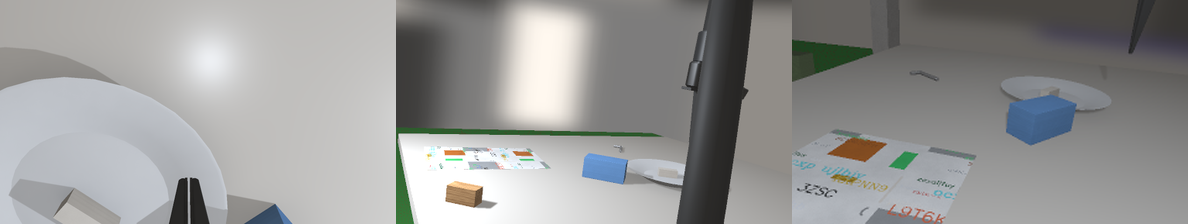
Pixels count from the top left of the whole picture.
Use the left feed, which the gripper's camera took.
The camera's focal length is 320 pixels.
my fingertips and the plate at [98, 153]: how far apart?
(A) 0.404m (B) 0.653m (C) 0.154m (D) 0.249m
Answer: C
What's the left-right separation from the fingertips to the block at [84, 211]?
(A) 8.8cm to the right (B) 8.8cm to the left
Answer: B
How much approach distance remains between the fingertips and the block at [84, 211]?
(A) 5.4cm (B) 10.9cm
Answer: B
